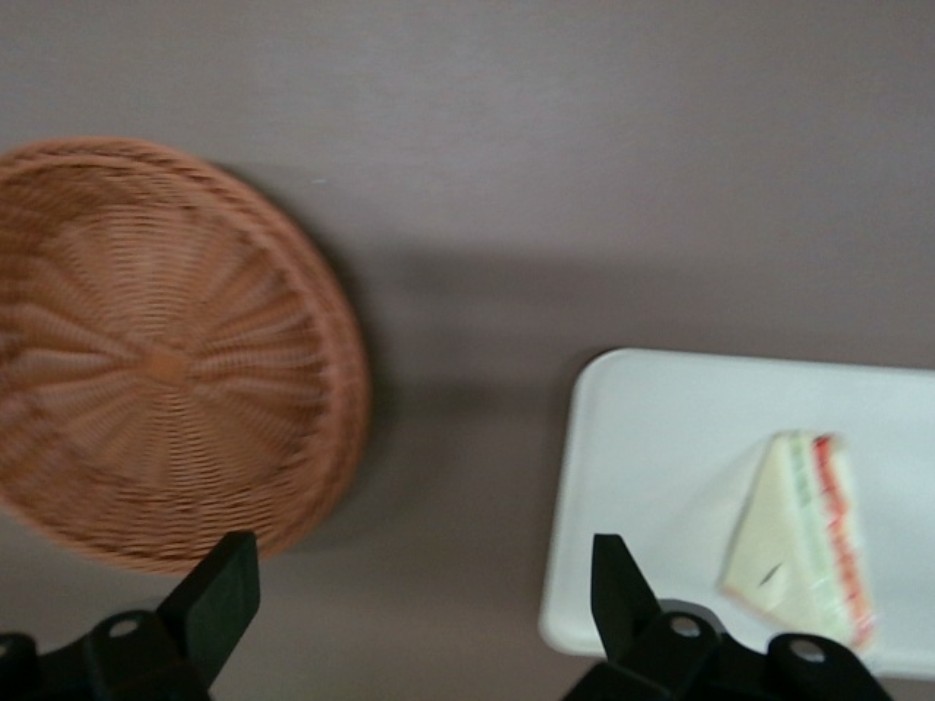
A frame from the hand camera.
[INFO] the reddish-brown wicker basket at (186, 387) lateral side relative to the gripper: left
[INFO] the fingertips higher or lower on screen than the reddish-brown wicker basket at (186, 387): lower
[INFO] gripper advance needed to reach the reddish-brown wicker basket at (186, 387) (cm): 24.5
